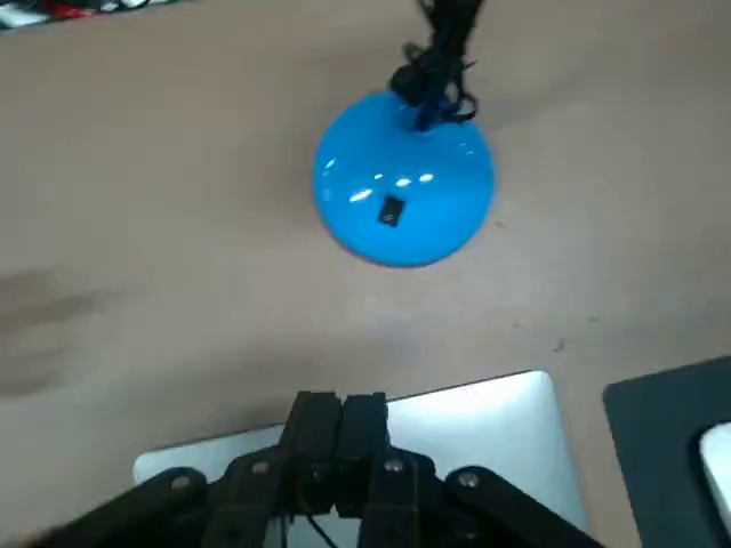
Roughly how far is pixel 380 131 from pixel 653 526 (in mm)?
356

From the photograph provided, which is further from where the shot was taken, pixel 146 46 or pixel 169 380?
pixel 146 46

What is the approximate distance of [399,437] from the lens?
0.318m

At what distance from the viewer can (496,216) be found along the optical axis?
0.345 m

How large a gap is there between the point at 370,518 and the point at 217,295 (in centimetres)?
27.7

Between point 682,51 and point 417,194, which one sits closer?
point 417,194

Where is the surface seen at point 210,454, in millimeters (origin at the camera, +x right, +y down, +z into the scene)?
(-113, 126, 313)

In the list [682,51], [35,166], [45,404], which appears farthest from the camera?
[682,51]

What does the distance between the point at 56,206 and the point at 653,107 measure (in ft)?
1.582

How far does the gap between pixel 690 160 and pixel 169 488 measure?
424 mm

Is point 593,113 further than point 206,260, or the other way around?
point 593,113

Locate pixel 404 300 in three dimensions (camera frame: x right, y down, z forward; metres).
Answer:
(0.027, 0.017, 0.335)

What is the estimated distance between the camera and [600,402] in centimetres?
33.1

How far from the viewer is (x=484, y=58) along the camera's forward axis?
1.182 feet

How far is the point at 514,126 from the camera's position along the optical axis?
354 millimetres

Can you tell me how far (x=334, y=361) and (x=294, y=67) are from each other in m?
0.236

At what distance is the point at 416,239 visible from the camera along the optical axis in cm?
33.0

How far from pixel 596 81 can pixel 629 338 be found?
210 mm

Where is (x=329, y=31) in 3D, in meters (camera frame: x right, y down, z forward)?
(-0.032, -0.203, 0.359)

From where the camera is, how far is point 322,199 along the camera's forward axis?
334mm

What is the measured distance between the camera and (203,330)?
0.329 metres

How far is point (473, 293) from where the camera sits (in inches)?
13.29

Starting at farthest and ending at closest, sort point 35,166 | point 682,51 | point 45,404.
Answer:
1. point 682,51
2. point 35,166
3. point 45,404
